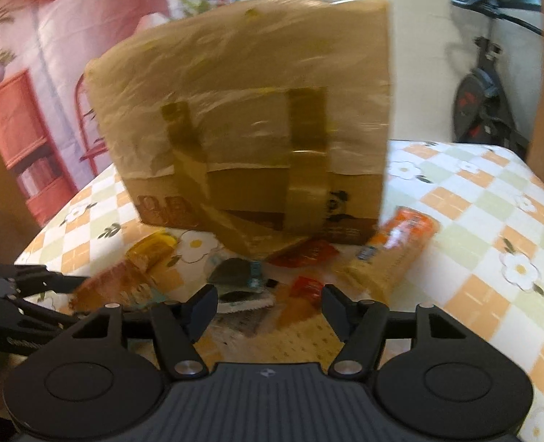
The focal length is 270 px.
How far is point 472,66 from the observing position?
1103mm

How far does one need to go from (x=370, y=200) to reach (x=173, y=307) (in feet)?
0.612

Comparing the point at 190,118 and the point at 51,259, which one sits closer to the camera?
the point at 190,118

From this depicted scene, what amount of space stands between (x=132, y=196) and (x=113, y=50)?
0.587ft

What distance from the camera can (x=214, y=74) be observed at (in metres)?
0.183

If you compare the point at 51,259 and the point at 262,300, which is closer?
the point at 262,300

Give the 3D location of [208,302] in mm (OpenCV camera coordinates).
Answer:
(-28, 35, 113)

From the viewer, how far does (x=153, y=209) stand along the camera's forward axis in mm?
309

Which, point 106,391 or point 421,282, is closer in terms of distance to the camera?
point 106,391

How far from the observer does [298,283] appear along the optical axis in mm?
235

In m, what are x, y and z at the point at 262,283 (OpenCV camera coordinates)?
(-0.008, 0.053, 0.230)

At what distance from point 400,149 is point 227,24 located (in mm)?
363

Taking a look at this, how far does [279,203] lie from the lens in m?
0.249

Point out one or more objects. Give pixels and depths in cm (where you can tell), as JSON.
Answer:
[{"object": "checked flower cloth", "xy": [487, 217], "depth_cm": 25.9}, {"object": "dark snack", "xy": [235, 272], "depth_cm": 24.0}, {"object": "orange biscuit pack", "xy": [392, 251], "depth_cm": 21.3}, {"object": "exercise bike", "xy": [487, 90]}, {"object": "clear cracker packet", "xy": [299, 330]}]

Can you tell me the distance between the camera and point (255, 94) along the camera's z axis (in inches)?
7.37

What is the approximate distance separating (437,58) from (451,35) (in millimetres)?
189

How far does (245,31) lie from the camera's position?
0.511 ft

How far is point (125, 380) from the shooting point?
46mm
